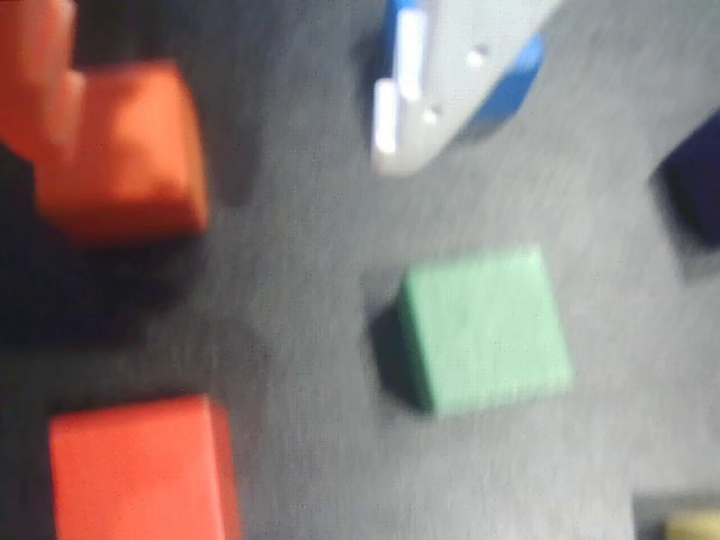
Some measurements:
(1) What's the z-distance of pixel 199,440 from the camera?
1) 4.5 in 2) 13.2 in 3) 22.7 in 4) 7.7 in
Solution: 1)
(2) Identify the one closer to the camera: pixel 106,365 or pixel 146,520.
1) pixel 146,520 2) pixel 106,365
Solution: 1)
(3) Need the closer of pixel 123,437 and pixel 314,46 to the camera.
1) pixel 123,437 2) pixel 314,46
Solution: 1)
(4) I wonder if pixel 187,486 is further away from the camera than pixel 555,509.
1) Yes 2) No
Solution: 2)
